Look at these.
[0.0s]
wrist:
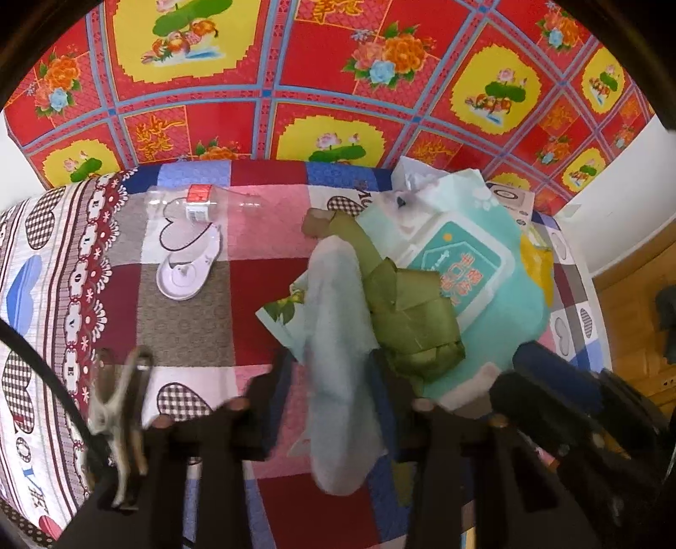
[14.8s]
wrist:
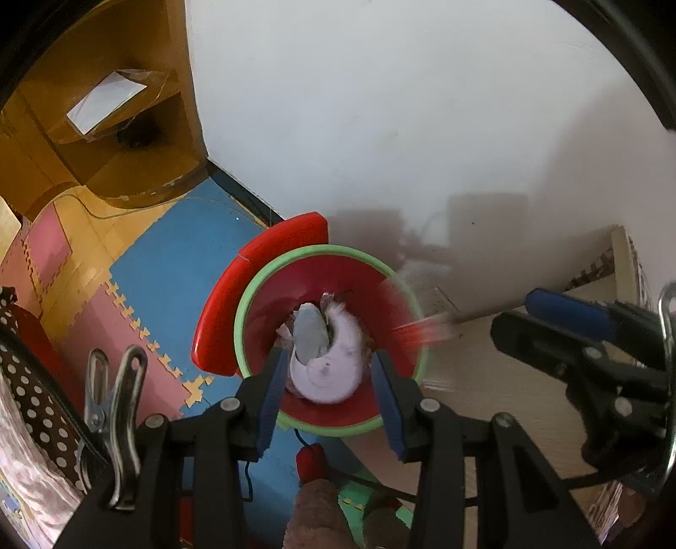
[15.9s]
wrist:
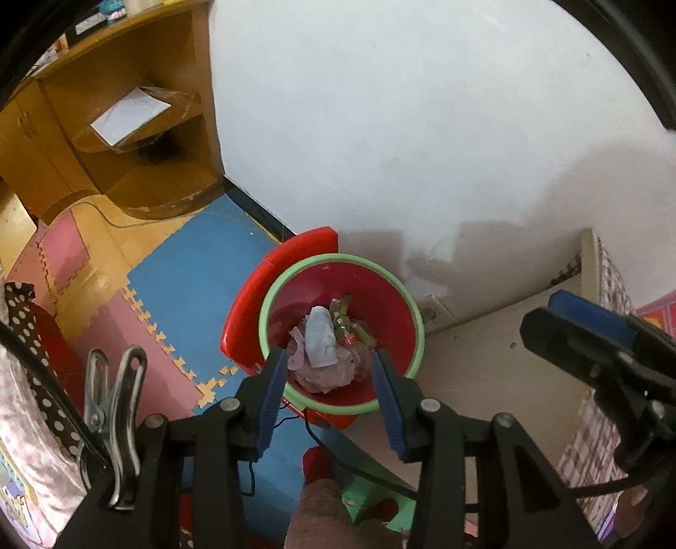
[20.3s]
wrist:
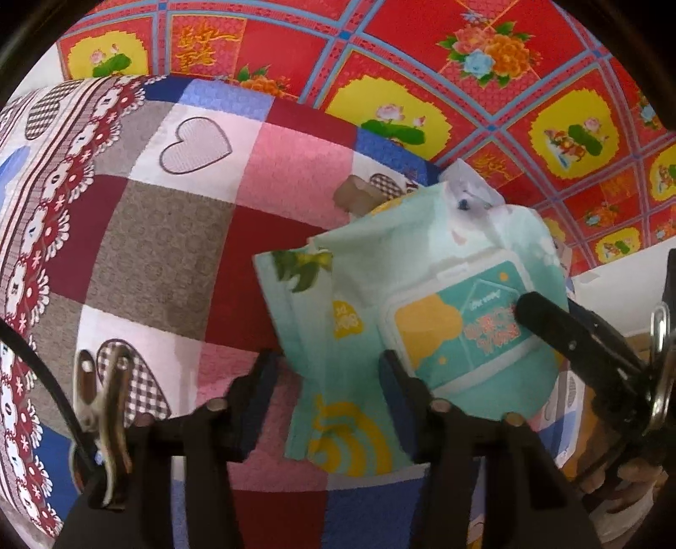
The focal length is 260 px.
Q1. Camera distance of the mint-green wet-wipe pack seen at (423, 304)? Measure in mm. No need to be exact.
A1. 126

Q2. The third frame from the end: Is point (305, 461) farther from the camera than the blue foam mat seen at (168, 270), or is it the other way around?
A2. blue foam mat seen at (168, 270)

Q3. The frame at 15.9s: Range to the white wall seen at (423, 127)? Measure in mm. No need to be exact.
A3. 310

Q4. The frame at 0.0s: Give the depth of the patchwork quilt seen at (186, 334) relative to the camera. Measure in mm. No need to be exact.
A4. 163

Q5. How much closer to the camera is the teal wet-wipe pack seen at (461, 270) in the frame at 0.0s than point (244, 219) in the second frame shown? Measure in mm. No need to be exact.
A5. 693

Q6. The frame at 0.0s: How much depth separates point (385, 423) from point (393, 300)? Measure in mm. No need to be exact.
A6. 61

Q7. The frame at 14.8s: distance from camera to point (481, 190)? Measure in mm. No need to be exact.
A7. 291

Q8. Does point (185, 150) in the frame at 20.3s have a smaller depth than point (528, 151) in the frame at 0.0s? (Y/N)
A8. Y

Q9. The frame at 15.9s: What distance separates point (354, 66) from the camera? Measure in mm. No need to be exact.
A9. 287

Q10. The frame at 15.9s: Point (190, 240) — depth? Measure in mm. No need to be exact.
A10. 875

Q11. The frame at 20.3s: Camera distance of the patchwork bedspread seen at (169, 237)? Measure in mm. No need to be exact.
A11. 125

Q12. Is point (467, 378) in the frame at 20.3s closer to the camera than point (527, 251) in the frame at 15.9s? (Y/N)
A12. Y

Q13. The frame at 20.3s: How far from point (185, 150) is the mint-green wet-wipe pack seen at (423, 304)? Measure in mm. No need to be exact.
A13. 176

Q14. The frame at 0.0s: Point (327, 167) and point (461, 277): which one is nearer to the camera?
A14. point (461, 277)

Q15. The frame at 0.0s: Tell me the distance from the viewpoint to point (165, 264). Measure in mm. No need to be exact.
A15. 176

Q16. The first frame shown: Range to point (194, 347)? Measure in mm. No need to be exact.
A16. 161

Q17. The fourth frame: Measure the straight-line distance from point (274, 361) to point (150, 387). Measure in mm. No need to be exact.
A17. 71

